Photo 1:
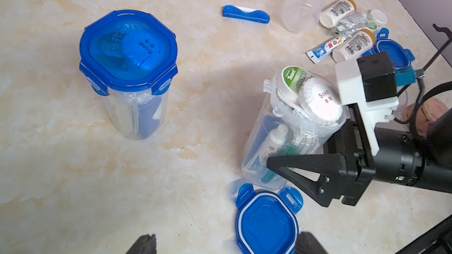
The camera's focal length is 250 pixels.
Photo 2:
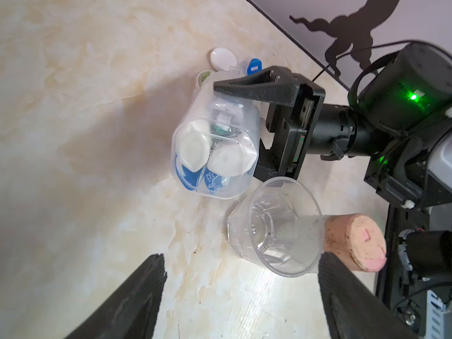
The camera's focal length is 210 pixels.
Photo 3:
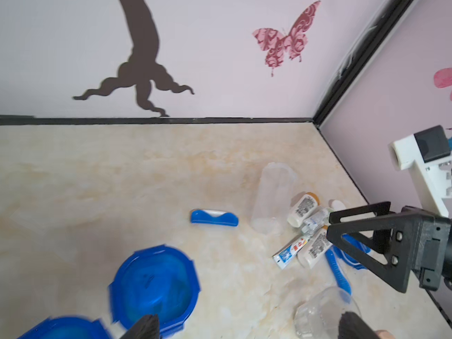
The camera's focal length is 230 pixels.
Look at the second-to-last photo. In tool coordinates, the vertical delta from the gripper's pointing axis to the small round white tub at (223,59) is forty-nine millimetres up.
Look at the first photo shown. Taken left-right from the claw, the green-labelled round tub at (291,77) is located seventy-one millimetres right.
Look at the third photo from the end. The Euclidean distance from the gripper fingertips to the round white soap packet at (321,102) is one hundred seventy-six millimetres.
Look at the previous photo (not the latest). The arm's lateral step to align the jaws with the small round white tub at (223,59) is twenty-nine millimetres left.
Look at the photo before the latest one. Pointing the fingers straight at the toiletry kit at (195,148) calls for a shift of thirty-three millimetres left and seventeen millimetres up.
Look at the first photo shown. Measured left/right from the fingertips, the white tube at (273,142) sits fifty-three millimetres right.
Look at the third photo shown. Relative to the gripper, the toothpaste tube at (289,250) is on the right.
